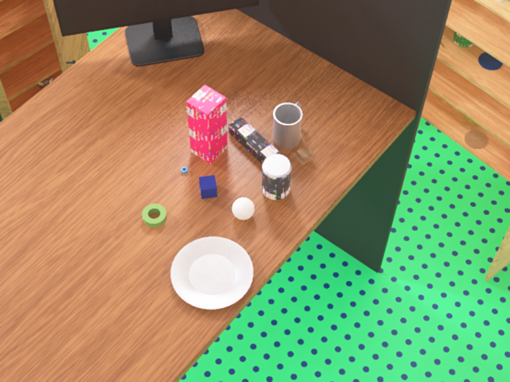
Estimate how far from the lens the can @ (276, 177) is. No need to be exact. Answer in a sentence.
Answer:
The can @ (276, 177) lies at roughly 2.1 m from the camera.
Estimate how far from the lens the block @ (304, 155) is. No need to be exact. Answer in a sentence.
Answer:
The block @ (304, 155) lies at roughly 2.2 m from the camera.
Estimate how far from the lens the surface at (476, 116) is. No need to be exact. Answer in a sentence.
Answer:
The surface at (476, 116) lies at roughly 3.3 m from the camera.
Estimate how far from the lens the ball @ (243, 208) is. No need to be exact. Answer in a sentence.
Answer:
The ball @ (243, 208) lies at roughly 2.1 m from the camera.
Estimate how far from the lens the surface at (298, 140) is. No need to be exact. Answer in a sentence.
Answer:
The surface at (298, 140) lies at roughly 2.3 m from the camera.
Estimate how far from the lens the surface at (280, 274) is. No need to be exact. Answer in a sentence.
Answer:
The surface at (280, 274) lies at roughly 3.1 m from the camera.
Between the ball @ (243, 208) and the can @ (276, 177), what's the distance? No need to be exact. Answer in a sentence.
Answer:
Measured in 3D, the distance from the ball @ (243, 208) to the can @ (276, 177) is 0.1 m.
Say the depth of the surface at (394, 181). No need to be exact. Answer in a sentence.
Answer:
The camera sees the surface at (394, 181) at a depth of 2.7 m.
